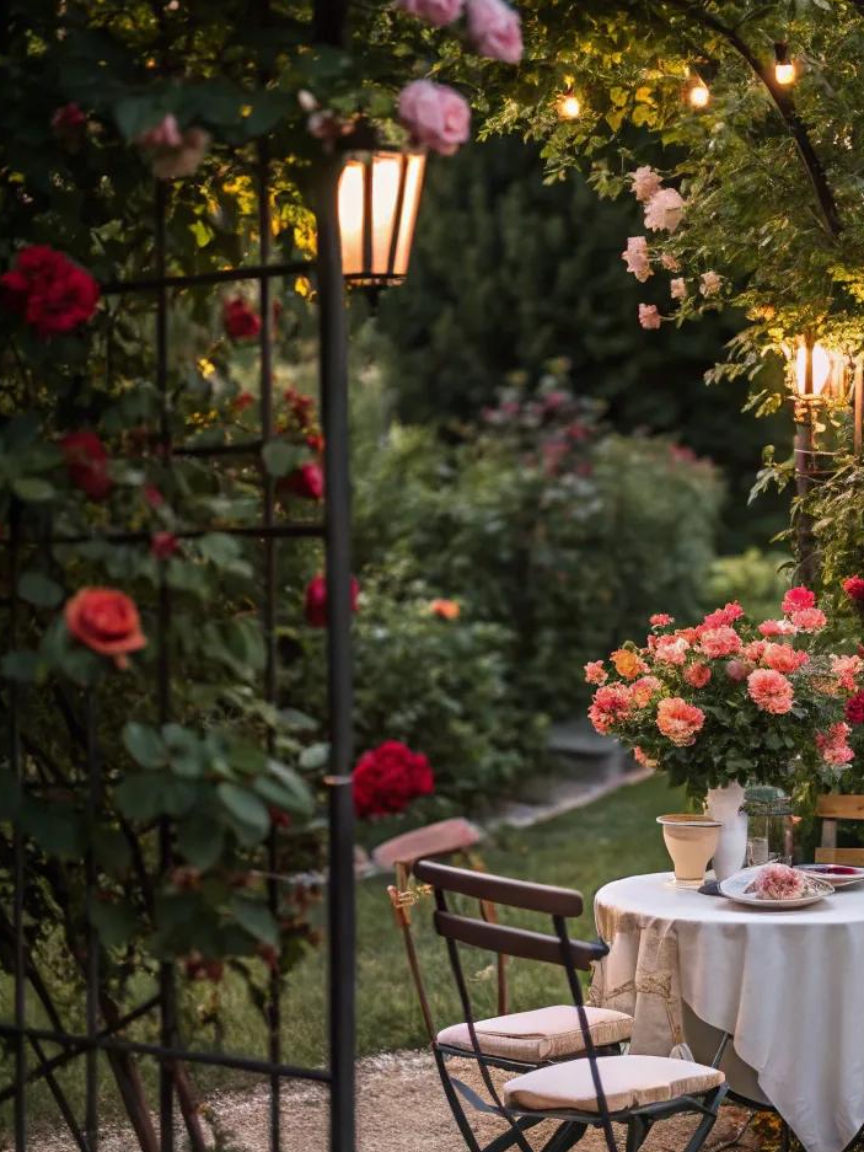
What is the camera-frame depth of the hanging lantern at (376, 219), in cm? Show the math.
Edge pixels: (384, 150), (372, 287)
Physical size across the line of sight ≈ 26.4 cm
Size in pixels = √((384 − 372)² + (287 − 150)²) = 138 px
Focal length ≈ 1920 px
Depth = focal length × physical size / size in pixels = 1920 × 26.4 / 138 = 367.3 cm
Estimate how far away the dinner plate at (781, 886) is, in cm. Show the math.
Edge pixels: (719, 883), (831, 890)
Physical size across the line of sight ≈ 26.5 cm
Size in pixels = √((831 − 719)² + (890 − 883)²) = 112 px
Depth = focal length × physical size / size in pixels = 1920 × 26.5 / 112 = 454.3 cm
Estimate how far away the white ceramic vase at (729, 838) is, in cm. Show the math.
Edge pixels: (724, 786), (732, 875)
Physical size across the line of sight ≈ 22.7 cm
Size in pixels = √((732 − 724)² + (875 − 786)²) = 89 px
Depth = focal length × physical size / size in pixels = 1920 × 22.7 / 89 = 489.7 cm
